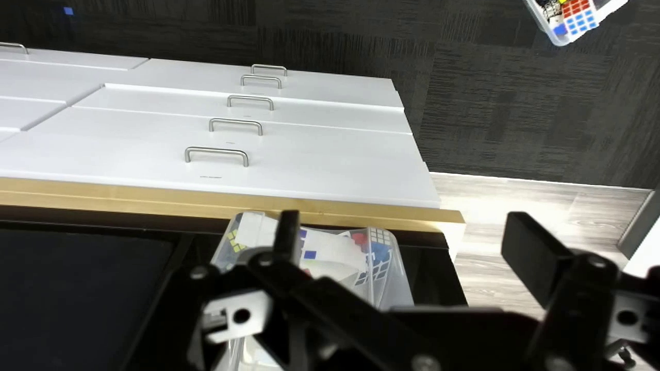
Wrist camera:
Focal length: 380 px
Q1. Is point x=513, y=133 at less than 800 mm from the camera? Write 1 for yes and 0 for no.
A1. 0

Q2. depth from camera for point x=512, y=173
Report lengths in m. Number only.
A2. 1.598

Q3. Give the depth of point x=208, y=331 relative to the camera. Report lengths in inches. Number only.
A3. 4.0

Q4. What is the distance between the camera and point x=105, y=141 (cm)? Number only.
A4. 72.4

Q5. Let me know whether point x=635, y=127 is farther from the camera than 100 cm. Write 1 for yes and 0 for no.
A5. 1

